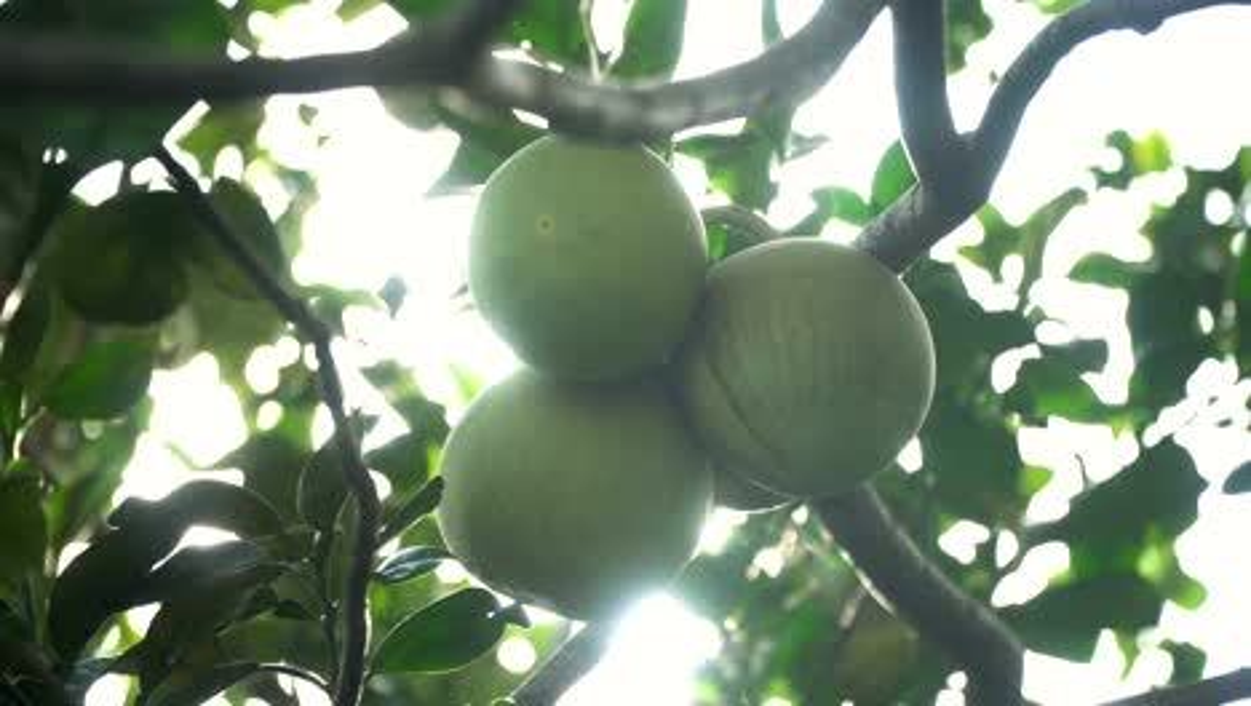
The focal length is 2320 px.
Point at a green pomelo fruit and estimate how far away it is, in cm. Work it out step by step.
Location: (573, 490)
Endpoints: (445, 482), (709, 501)
Size in the image = sqrt((709 - 445)^2 + (501 - 482)^2) = 265 px
Physical size ≈ 14.0 cm
Distance = focal length * physical size / size in the image = 2320 * 14.0 / 265 = 122.6 cm
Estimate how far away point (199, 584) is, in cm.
114.0
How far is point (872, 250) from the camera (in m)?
1.23
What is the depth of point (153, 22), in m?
1.01
